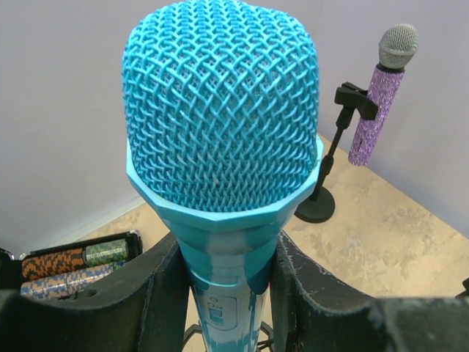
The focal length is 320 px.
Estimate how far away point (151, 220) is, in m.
0.67
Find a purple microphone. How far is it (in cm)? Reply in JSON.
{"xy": [399, 40], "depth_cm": 42.1}
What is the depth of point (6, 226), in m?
0.53
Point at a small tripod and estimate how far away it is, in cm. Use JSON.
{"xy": [314, 212], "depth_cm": 70.3}
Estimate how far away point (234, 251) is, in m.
0.09
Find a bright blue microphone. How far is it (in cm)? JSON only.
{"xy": [220, 61], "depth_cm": 5.8}
